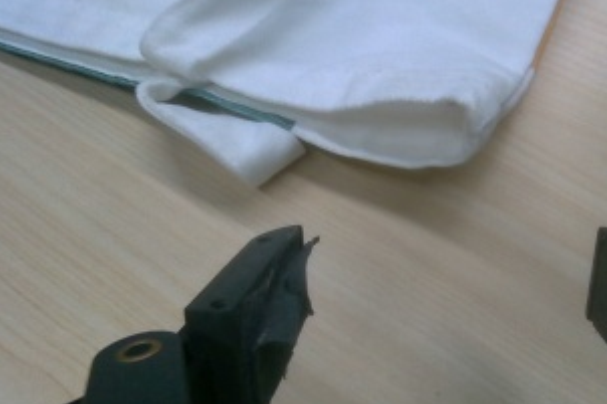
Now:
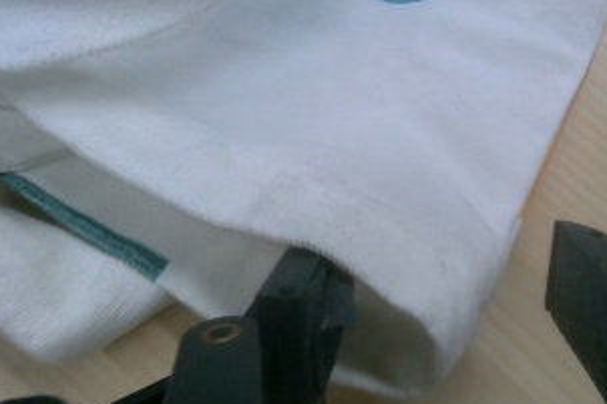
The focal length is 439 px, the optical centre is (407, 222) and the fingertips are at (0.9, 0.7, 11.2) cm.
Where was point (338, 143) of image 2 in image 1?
[387, 51]
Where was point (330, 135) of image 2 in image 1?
[380, 47]
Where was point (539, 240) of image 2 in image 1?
[551, 98]
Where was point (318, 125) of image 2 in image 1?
[371, 43]
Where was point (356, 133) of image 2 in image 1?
[398, 44]
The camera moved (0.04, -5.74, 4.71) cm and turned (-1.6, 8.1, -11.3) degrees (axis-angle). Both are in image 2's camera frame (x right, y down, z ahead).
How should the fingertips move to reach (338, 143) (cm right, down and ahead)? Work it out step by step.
Match in image 1: (387, 51)
Lens distortion: small
Corrected for the turn = (387, 51) rotated by (1.6, -8.1, 11.3) degrees = (360, 28)
Parallax in y = 28 - 143 = -115 px
Pixels from centre = 28 - 222 = -194 px
Depth = (focal length · move down - pixels from centre · move ahead) / parallax = (439 · (-5.74) - (-194) · 4.71) / (-115) = (-2519.86 - (-913.74)) / (-115) = -1606.12 / (-115) = 14.0 cm
Right of the camera = (x - centre x) · depth / focal length = (338 - 407) · 14.0 / 439 = -2.2 cm
Down from the camera = (y - centre y) · depth / focal length = (143 - 222) · 14.0 / 439 = -2.5 cm
From the fingertips = (right, down, depth) - fingertips = (-2.2, -2.5, 14.0) - (0.9, 0.7, 11.2) = (-3.1, -3.2, 2.8) cm
Is that point where the fingertips would close? no
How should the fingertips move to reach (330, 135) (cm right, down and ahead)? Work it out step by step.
Match in image 1: (380, 47)
Lens distortion: small
Corrected for the turn = (380, 47) rotated by (1.6, -8.1, 11.3) degrees = (354, 22)
Parallax in y = 22 - 135 = -113 px
Pixels from centre = 22 - 222 = -200 px
Depth = (focal length · move down - pixels from centre · move ahead) / parallax = (439 · (-5.74) - (-200) · 4.71) / (-113) = (-2519.86 - (-942)) / (-113) = -1577.86 / (-113) = 14.0 cm
Right of the camera = (x - centre x) · depth / focal length = (330 - 407) · 14.0 / 439 = -2.5 cm
Down from the camera = (y - centre y) · depth / focal length = (135 - 222) · 14.0 / 439 = -2.8 cm
From the fingertips = (right, down, depth) - fingertips = (-2.5, -2.8, 14.0) - (0.9, 0.7, 11.2) = (-3.4, -3.5, 2.8) cm
Is that point where the fingertips would close? no
